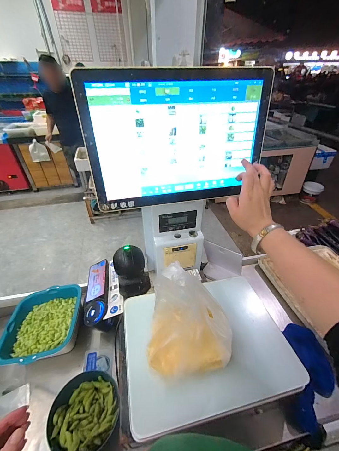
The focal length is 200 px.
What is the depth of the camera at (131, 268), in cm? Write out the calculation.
Opposite edges: (125, 245), (137, 295)
Real size ≈ 15.9 cm
Size in the image = √((137 − 125)² + (295 − 245)²) = 51 px
Distance = focal length × real size / size in the image = 200 × 15.9 / 51 = 62.4 cm
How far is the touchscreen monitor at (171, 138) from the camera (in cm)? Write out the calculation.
Opposite edges: (70, 84), (273, 84)
Real size ≈ 41.2 cm
Size in the image = 273 − 70 = 203 px
Distance = focal length × real size / size in the image = 200 × 41.2 / 203 = 40.6 cm
